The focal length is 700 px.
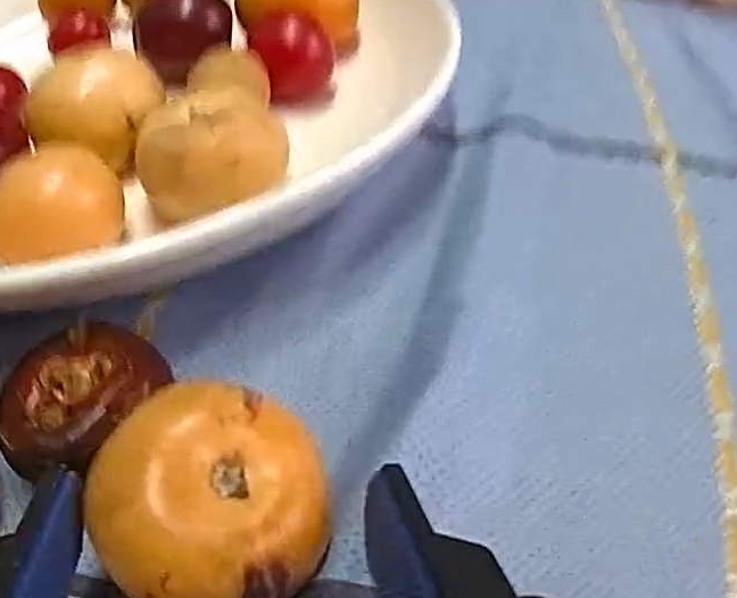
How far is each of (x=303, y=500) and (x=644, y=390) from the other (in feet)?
0.308

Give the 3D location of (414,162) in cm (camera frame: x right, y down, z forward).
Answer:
(1.6, -4.5, 22.8)

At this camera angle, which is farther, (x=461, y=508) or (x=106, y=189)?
(x=106, y=189)

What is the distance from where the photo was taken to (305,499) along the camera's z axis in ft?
0.388

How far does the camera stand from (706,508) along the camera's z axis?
0.463ft

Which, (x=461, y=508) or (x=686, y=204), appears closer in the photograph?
(x=461, y=508)

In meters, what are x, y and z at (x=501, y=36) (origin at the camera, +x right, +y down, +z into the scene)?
(0.063, -0.115, 0.294)

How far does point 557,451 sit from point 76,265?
0.377ft

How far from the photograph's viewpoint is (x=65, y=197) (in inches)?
6.48

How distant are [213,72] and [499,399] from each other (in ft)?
0.434

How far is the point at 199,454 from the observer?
11.5cm

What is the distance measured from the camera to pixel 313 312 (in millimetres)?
183

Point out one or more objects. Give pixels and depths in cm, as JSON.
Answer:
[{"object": "orange-yellow fruit", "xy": [207, 505], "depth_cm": 11.0}]

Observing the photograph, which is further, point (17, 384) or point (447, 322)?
point (447, 322)

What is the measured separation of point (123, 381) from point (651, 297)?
140mm

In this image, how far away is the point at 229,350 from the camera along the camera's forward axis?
17.4 cm

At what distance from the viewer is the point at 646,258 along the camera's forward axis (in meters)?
0.196

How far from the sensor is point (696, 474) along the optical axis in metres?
0.147
